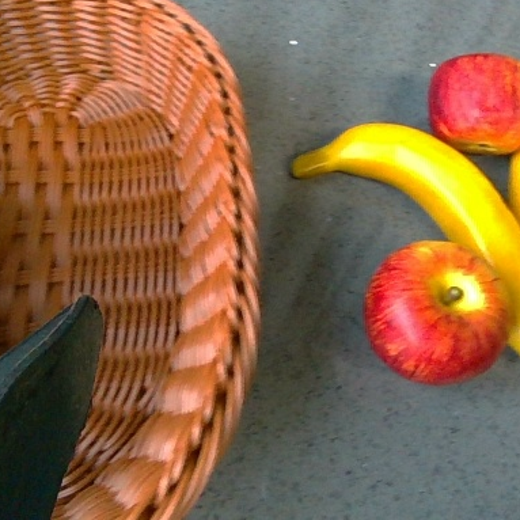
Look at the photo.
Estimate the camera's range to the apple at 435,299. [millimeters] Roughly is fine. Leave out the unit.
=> 256
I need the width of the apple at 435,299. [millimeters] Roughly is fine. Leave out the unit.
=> 68
